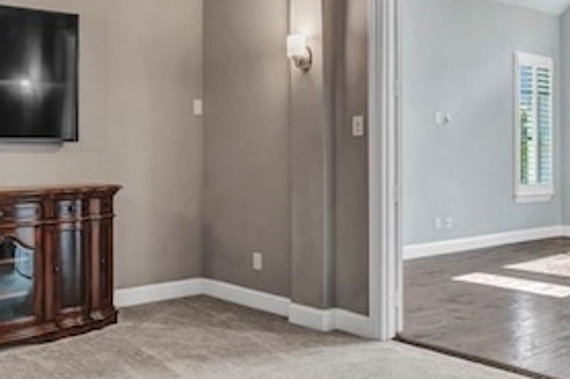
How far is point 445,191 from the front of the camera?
8.30m

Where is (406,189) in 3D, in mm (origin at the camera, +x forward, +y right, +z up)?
(7740, 1250, 1)

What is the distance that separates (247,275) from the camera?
17.6 feet

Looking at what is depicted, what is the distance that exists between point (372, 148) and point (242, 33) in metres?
1.48

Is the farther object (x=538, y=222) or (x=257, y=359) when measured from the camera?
(x=538, y=222)

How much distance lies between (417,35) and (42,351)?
5.50 meters

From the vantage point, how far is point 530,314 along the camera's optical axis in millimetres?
5328

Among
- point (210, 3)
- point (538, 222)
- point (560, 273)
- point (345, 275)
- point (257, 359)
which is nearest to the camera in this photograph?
point (257, 359)

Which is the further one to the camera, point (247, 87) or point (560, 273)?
point (560, 273)

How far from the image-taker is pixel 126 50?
512cm

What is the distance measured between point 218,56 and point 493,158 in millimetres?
4578

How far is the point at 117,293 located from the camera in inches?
201

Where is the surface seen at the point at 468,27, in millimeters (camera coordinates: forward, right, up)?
(8560, 2071, 1882)

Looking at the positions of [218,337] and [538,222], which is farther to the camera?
[538,222]

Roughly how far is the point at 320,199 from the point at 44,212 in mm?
1799

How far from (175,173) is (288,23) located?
146 centimetres

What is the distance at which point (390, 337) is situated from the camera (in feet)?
15.0

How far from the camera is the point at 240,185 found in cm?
539

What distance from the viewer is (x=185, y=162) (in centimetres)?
554

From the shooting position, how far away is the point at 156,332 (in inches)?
176

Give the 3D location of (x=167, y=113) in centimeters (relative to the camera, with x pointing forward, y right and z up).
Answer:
(540, -93, 59)

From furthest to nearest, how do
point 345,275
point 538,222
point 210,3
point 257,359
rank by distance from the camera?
point 538,222 > point 210,3 > point 345,275 > point 257,359

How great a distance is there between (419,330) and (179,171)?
2131mm
